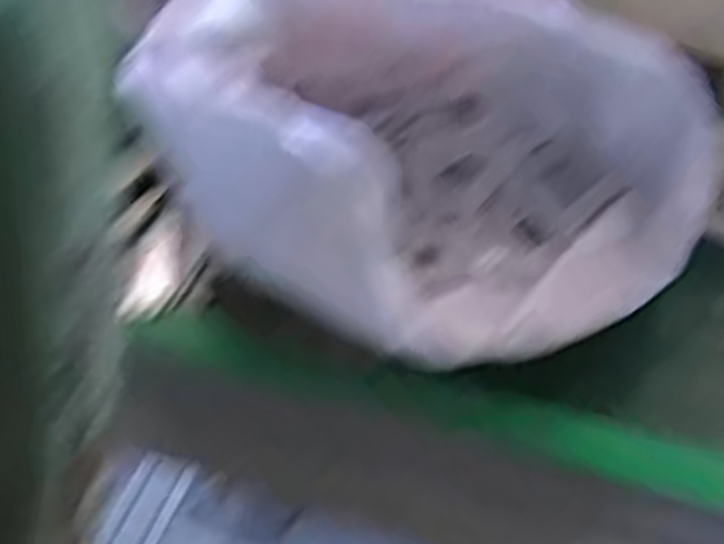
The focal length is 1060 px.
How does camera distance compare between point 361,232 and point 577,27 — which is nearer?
point 361,232

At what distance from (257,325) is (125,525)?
71.8 cm

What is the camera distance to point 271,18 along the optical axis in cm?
78.7

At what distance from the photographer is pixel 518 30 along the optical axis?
77.4 cm

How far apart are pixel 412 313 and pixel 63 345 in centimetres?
49.7

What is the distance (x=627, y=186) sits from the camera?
789mm

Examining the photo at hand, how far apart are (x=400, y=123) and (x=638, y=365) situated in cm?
33.6

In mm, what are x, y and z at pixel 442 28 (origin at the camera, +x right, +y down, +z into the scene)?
(61, -185, 799)

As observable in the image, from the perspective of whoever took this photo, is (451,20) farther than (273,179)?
Yes

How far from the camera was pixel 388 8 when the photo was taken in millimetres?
800

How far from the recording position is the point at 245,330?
0.83 metres

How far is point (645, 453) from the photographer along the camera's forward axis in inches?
28.46

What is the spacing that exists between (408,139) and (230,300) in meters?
0.19

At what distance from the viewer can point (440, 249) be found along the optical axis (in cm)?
81.2

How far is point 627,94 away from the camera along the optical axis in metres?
0.77

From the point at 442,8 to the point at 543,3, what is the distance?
0.257 feet

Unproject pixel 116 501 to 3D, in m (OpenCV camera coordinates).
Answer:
(-0.328, 0.307, 1.434)

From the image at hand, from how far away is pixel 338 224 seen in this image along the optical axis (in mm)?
669

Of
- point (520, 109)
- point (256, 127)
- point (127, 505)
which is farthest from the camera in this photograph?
point (127, 505)

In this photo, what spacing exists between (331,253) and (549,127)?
23.9 cm

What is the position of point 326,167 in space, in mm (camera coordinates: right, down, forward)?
(-22, -65, 660)

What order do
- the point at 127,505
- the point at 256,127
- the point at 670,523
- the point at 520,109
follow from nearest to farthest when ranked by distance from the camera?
the point at 256,127, the point at 670,523, the point at 520,109, the point at 127,505

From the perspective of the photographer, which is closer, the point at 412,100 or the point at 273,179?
the point at 273,179
